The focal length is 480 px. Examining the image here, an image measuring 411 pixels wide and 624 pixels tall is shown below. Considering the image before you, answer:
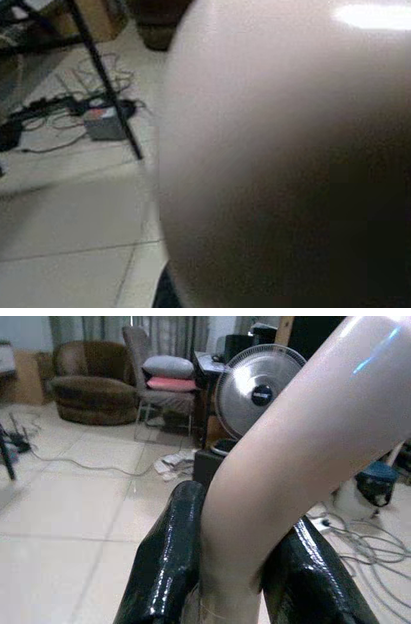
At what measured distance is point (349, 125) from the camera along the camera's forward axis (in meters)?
0.060

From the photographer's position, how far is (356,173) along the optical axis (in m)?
0.060

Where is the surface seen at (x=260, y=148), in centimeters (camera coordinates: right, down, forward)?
(0.8, -0.1, 6.5)

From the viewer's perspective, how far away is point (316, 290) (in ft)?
0.230

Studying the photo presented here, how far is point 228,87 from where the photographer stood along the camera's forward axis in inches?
2.75

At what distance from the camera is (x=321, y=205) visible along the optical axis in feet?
0.208

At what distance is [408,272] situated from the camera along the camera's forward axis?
0.217ft

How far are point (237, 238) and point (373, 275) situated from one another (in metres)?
0.020

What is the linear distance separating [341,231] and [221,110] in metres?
0.024

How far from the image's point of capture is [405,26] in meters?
0.061

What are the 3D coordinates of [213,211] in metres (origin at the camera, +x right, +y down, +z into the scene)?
(0.001, 0.009, 0.075)

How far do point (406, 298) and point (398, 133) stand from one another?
0.026 metres

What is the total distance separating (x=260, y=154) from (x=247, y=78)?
0.036 ft

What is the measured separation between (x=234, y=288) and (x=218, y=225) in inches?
0.43

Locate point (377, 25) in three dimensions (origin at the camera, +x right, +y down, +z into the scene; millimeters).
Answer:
(23, -17, 62)

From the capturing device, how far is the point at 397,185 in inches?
2.38

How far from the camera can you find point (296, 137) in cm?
6.2
